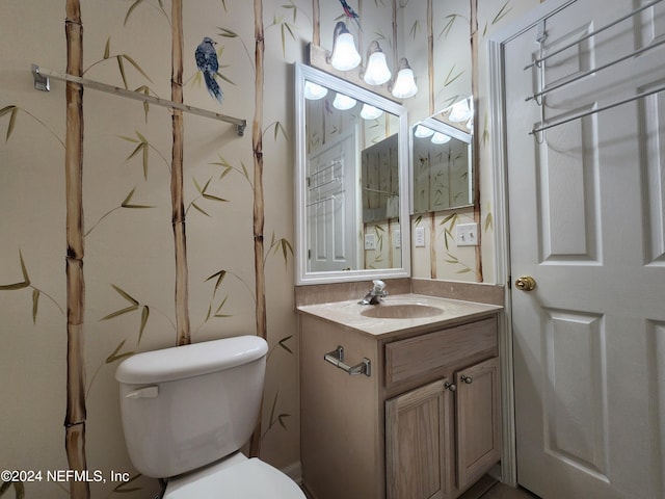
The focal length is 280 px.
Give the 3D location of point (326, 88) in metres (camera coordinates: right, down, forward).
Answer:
(-0.03, -0.81, 1.40)

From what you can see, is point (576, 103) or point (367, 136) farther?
point (367, 136)

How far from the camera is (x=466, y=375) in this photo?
1079mm

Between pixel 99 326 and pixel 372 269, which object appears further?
pixel 372 269

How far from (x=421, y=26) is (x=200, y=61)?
1.30 m

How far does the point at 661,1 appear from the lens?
85cm

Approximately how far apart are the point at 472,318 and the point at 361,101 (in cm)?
124

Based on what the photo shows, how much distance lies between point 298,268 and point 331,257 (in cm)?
21

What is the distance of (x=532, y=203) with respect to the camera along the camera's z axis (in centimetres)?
116

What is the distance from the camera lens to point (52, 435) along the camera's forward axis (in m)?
0.84

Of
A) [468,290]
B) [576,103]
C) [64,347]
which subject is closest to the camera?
[64,347]

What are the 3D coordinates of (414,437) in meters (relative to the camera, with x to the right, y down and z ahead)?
(0.27, 0.63, 0.93)

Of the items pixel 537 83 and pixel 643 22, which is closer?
pixel 643 22

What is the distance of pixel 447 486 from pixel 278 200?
1297mm

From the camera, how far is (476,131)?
1.35 m

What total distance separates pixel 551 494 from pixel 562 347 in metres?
0.60

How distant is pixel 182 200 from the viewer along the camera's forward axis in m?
1.04

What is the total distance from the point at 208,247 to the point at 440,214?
1.18 m

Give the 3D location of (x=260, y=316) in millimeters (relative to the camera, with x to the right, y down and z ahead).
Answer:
(-309, 287, 1183)

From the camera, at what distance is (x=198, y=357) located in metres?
0.88

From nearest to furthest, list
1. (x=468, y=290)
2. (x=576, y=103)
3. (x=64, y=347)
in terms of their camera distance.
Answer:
(x=64, y=347) < (x=576, y=103) < (x=468, y=290)

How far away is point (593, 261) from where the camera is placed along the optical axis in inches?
39.5

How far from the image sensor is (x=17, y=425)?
80 centimetres
